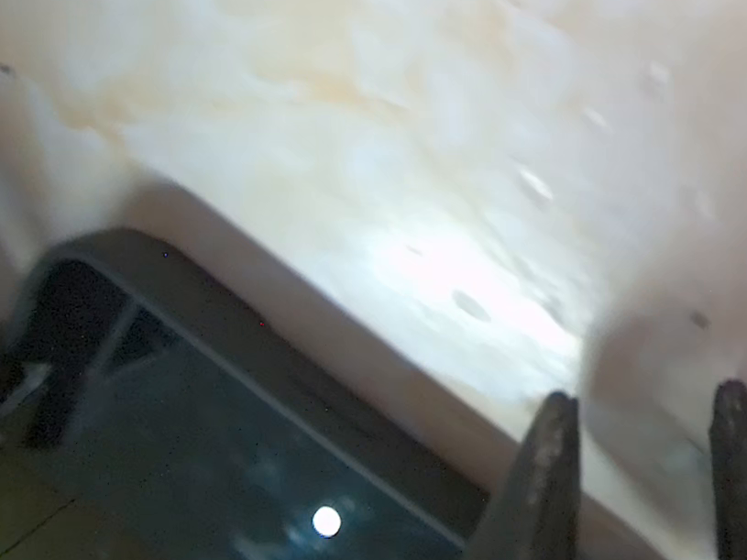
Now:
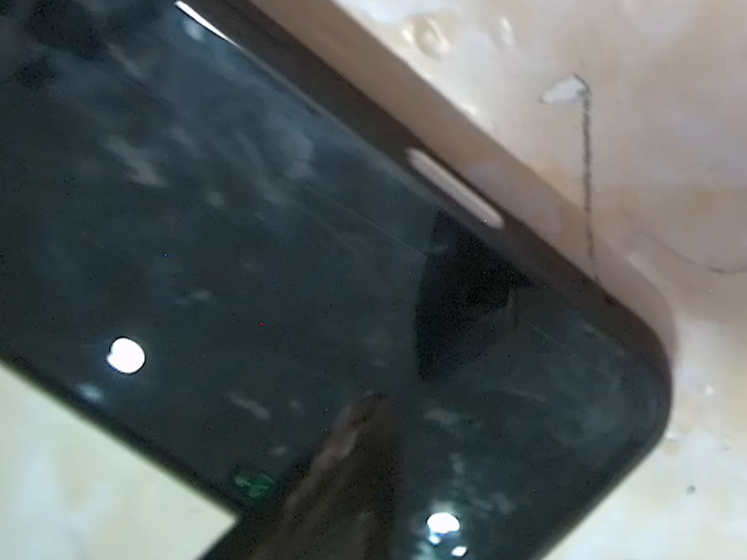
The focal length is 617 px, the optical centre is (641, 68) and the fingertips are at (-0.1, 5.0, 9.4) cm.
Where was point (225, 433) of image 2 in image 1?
out of view
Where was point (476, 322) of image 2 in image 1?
out of view
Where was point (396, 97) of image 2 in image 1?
[502, 478]
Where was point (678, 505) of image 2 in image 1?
out of view
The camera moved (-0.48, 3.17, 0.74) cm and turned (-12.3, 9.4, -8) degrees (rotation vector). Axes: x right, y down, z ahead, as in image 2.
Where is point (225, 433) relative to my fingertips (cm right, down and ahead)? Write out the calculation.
Same point in image 1: out of view, so can't triangulate
Depth by eye ~ 10.9 cm
Right of the camera ~ -7.3 cm
Down from the camera ~ 6.1 cm
Offset = (right, down, depth) - fingertips = (-7.3, 6.1, 10.9) - (-0.1, 5.0, 9.4) = (-7.2, 1.1, 1.5) cm
If I closed now, would that point be between the fingertips? no
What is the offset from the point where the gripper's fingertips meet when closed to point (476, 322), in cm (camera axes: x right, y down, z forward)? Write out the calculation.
Same point in image 1: out of view, so can't triangulate
Depth by eye ~ 10.2 cm
Right of the camera ~ -2.7 cm
Down from the camera ~ 3.9 cm
Offset = (right, down, depth) - fingertips = (-2.7, 3.9, 10.2) - (-0.1, 5.0, 9.4) = (-2.6, -1.1, 0.8) cm
If I closed now, would that point be between the fingertips? maybe
